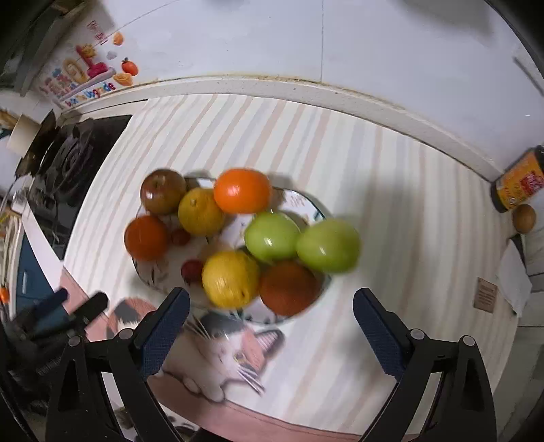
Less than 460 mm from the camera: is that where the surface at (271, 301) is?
Yes
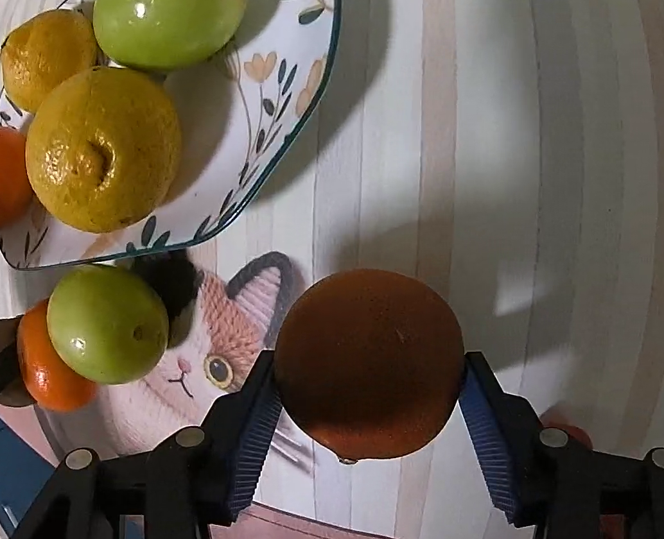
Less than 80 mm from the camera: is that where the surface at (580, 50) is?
No
